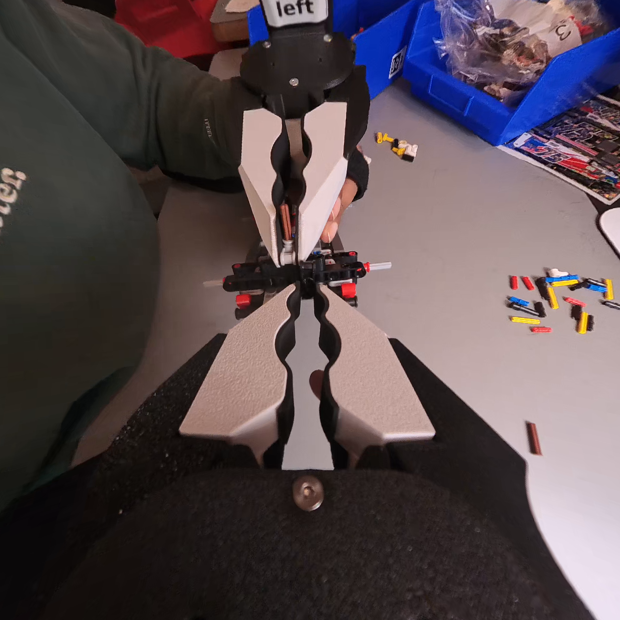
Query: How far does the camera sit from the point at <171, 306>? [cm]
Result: 30.4 centimeters
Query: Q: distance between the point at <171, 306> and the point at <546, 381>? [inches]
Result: 15.2 inches
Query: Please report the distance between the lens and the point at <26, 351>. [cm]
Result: 19.2 centimeters
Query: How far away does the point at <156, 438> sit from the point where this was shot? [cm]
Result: 6.2 centimeters
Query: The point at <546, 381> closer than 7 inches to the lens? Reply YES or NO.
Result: NO
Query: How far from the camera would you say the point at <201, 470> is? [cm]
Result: 5.6 centimeters
